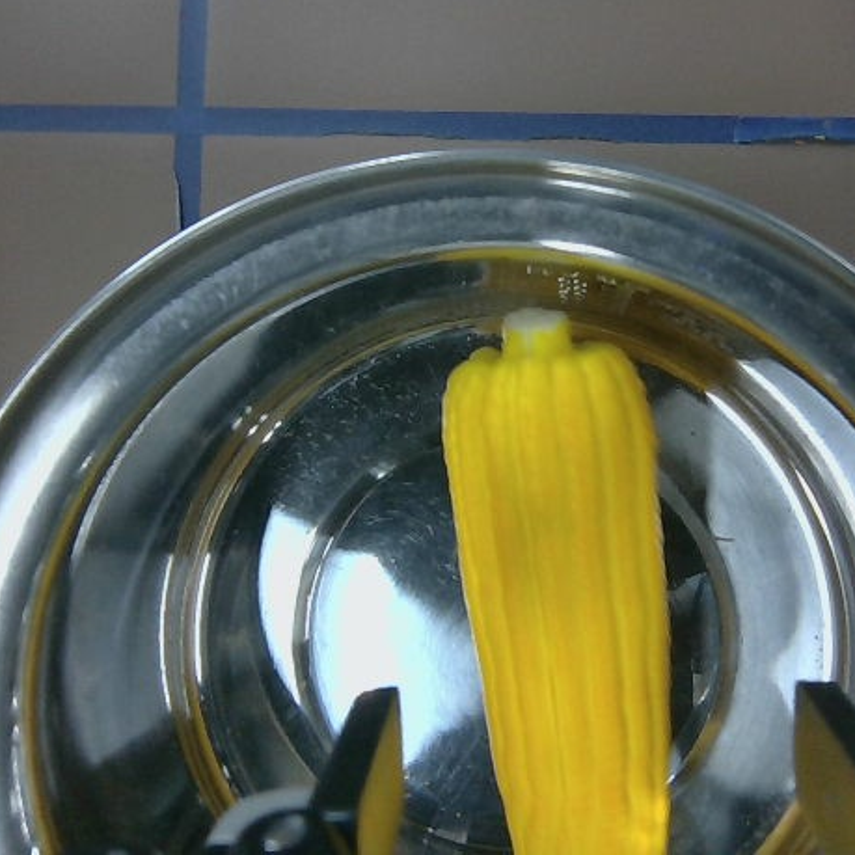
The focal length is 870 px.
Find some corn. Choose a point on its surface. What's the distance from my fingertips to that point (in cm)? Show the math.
Where the fingertips would meet: pixel (595, 722), depth ≈ 16.0 cm
Corn: pixel (550, 436), depth ≈ 20.9 cm
Forward = object depth − fingertip depth = 20.9 − 16.0 = 4.9 cm
Right of the fingertips ≈ -0.7 cm
Down from the fingertips ≈ -5.2 cm
Distance = √(forward² + right² + down²) = √(4.9² + (-0.7)² + (-5.2)²) = 7.2 cm
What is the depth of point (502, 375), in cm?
21.2
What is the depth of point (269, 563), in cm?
26.1
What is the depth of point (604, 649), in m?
0.214
